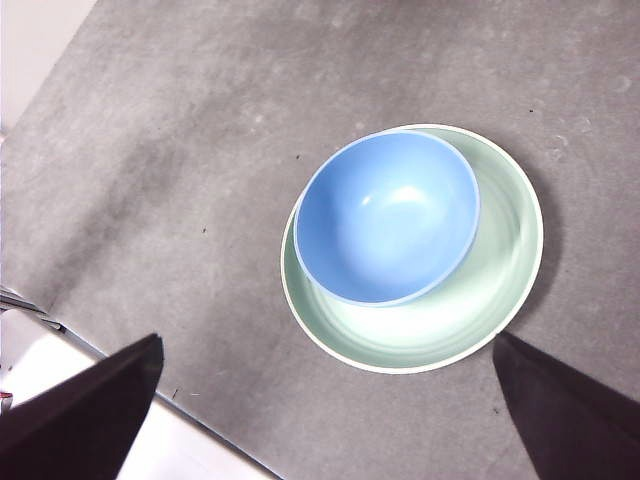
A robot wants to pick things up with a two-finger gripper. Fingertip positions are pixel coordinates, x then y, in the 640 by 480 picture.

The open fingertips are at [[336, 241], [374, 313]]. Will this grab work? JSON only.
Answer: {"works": false, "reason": "too_narrow"}

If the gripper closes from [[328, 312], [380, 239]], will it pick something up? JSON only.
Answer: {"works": true}

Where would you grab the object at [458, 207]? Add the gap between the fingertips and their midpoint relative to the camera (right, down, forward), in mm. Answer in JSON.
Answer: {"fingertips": [[306, 285], [378, 234]], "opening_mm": 69, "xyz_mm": [11, 17, 348]}

